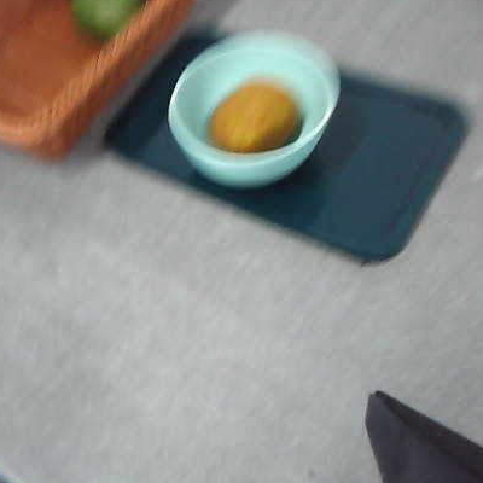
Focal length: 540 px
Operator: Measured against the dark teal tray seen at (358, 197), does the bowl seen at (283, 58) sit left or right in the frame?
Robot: Left.
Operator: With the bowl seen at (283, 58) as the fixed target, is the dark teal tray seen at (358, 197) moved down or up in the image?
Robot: Up.
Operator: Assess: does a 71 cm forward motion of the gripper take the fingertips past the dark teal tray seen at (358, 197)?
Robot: Yes.
